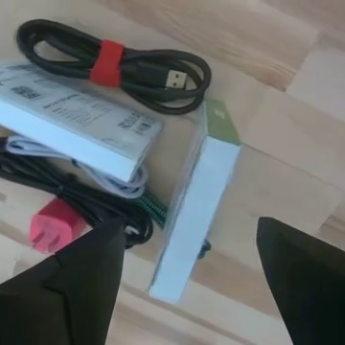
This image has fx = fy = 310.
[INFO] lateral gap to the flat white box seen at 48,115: left: 7.1 centimeters
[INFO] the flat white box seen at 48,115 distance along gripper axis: 6.9 centimeters
